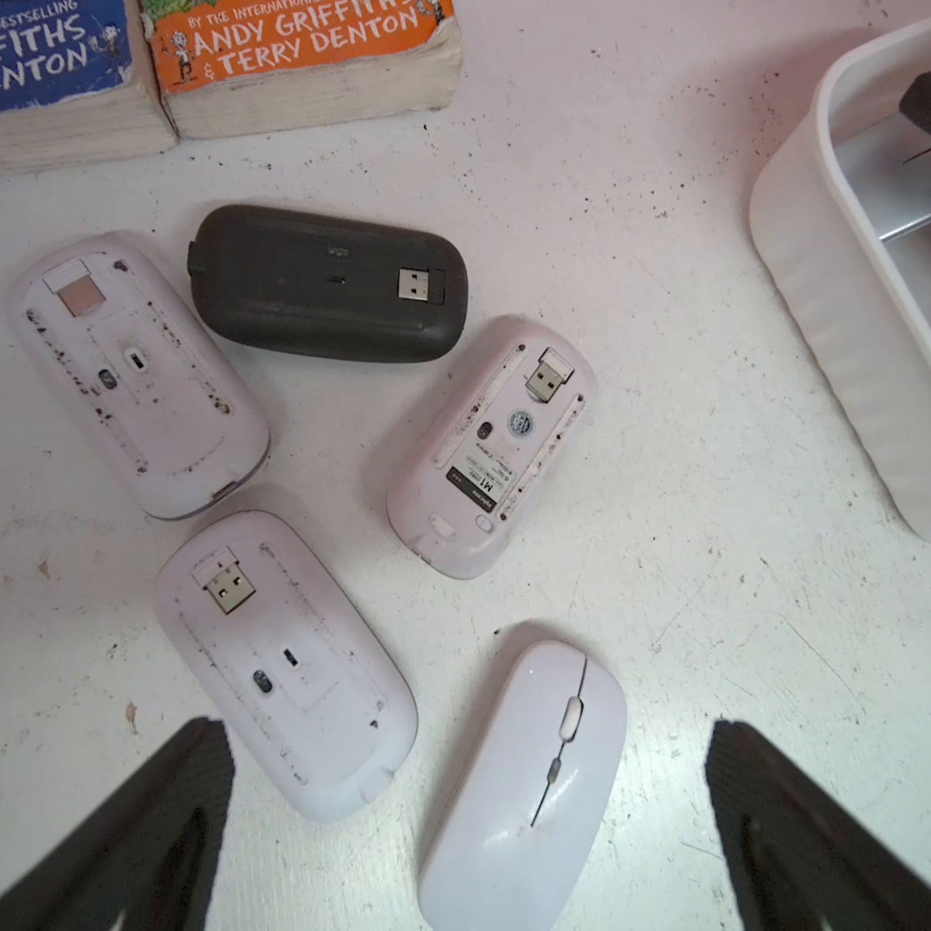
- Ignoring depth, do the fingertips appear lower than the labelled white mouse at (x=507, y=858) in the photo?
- No.
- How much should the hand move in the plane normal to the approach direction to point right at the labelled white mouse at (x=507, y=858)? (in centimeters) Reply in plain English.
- The sideways and vertical offset from the gripper's axis to the labelled white mouse at (x=507, y=858) is 0.8 centimeters right and 12.6 centimeters down.
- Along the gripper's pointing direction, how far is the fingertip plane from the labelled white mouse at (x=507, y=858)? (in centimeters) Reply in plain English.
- To be level with the labelled white mouse at (x=507, y=858), the gripper must still advance 4.8 centimeters.
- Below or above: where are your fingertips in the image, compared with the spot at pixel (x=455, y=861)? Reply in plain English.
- The fingertips appear above the spot at pixel (x=455, y=861) in the image.
